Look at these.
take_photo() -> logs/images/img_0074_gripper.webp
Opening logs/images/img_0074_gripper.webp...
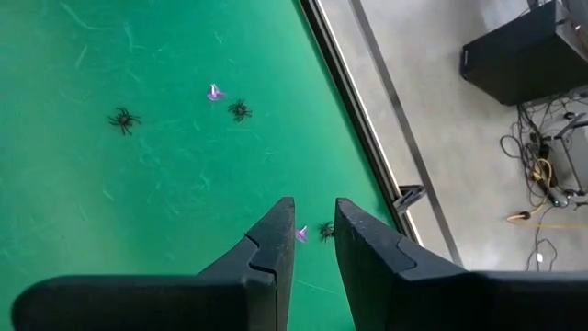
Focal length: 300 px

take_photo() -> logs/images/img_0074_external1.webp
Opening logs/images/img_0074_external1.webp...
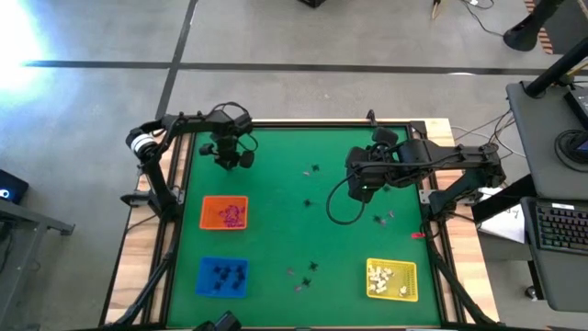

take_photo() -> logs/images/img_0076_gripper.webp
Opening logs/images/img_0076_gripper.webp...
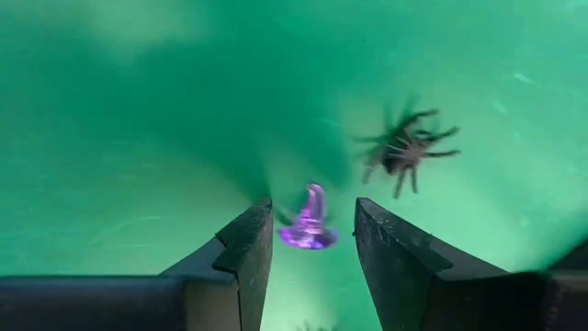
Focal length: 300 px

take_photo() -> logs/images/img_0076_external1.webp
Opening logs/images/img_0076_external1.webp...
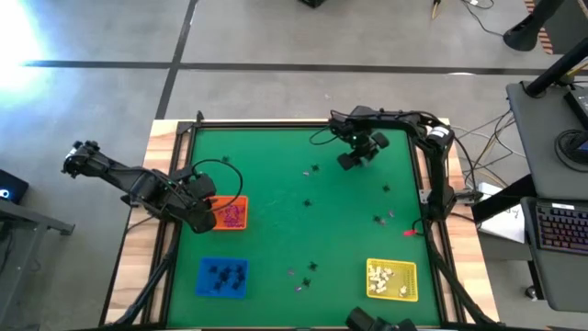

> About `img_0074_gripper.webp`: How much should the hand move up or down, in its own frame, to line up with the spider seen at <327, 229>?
down by 195mm
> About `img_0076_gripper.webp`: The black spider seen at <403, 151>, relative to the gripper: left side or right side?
right
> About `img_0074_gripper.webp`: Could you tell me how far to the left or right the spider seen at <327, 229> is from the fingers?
right by 41mm
